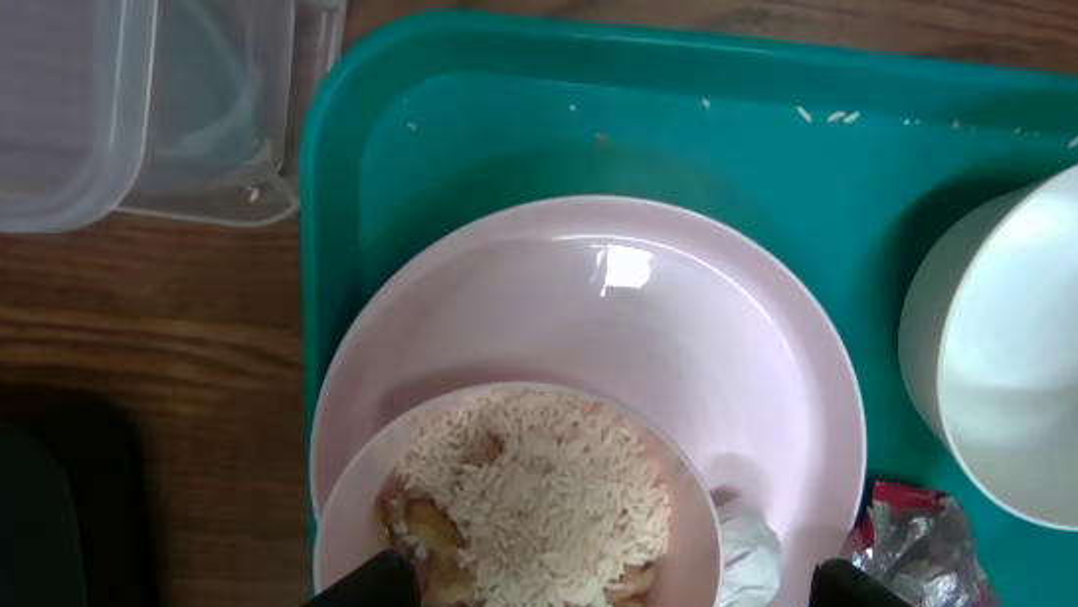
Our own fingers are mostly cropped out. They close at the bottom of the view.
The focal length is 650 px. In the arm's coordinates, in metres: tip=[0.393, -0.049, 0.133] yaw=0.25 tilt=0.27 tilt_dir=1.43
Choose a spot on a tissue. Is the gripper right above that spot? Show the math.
Tissue: at (744, 590)
Spot straight below the gripper: (574, 375)
Error right in the image ≈ 0.056 m
Error up in the image ≈ -0.068 m
Image right, in the arm's axes = (cos(yaw), sin(yaw)) = (cos(0.25), sin(0.25)) = (0.969, 0.247)
Image up, in the arm's axes = (-sin(yaw), cos(yaw)) = (-0.247, 0.969)
Move = error right × image right + error up × image up = 0.056 × (0.969, 0.247) + (-0.068) × (-0.247, 0.969) = (0.071, -0.052) m
Goal = tip + move = (0.393, -0.049) + (0.071, -0.052) = (0.464, -0.101) m
Length of the move = √(0.071² + (-0.052)²) = 0.088 m
Lined up (within 0.02 m)? 0.088 ≥ 0.02, so no
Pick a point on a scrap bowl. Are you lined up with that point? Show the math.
Scrap bowl: at (527, 526)
Spot straight below the gripper: (574, 375)
Error right in the image ≈ -0.017 m
Error up in the image ≈ -0.045 m
Image right, in the arm's axes = (cos(yaw), sin(yaw)) = (cos(0.25), sin(0.25)) = (0.969, 0.247)
Image up, in the arm's axes = (-sin(yaw), cos(yaw)) = (-0.247, 0.969)
Move = error right × image right + error up × image up = -0.017 × (0.969, 0.247) + (-0.045) × (-0.247, 0.969) = (-0.005, -0.048) m
Goal = tip + move = (0.393, -0.049) + (-0.005, -0.048) = (0.388, -0.097) m
Length of the move = √((-0.005)² + (-0.048)²) = 0.048 m
Lined up (within 0.02 m)? 0.048 ≥ 0.02, so no
